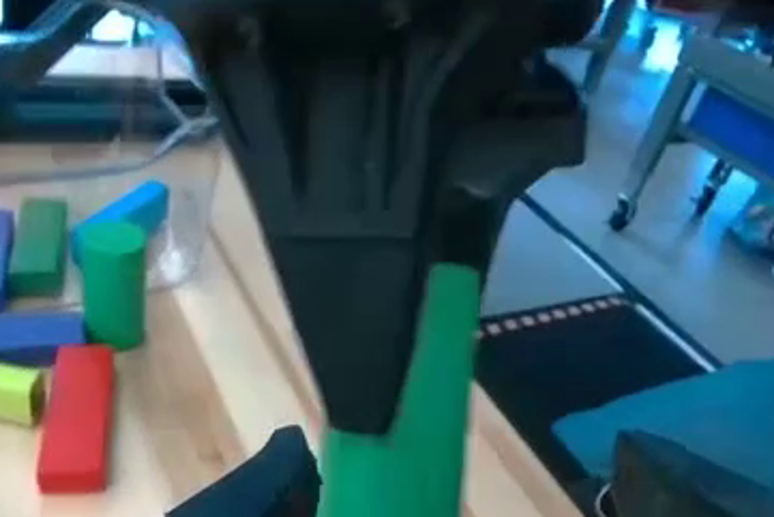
[request] With 12 o'clock as straight ahead, which is closer to the direction of the red bar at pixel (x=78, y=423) for a viewer in front of the camera looking back at it: 9 o'clock or 3 o'clock?
[reply] 3 o'clock
[request] With pixel x increasing to the right, is the image centre's x minus the red bar's x-coordinate positive or negative?
[reply] positive
